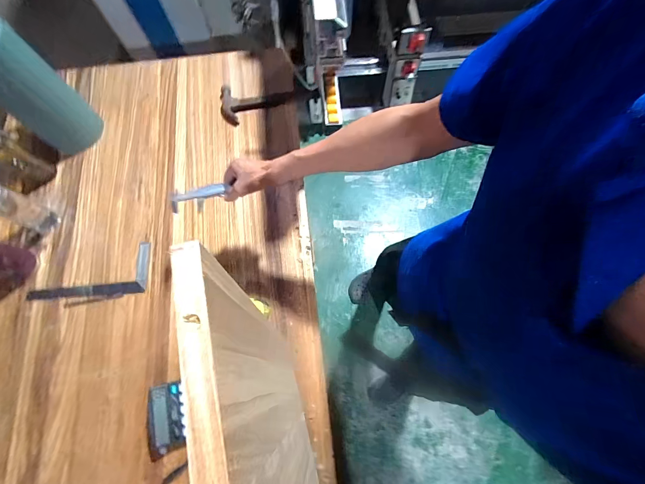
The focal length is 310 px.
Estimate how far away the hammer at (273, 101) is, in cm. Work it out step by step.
Opposite edges: (220, 89), (319, 94)
Real size across the line of sight ~ 30.6 cm
Size in pixels = sqrt((319 - 220)**2 + (94 - 89)**2) = 99 px
Distance from the camera = focal length * real size / size in pixels = 310 * 30.6 / 99 = 95.8 cm
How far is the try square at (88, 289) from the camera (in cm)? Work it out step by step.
Opposite edges: (26, 299), (150, 245)
Real size across the line of sight ~ 33.7 cm
Size in pixels = sqrt((150 - 26)**2 + (299 - 245)**2) = 135 px
Distance from the camera = focal length * real size / size in pixels = 310 * 33.7 / 135 = 77.4 cm
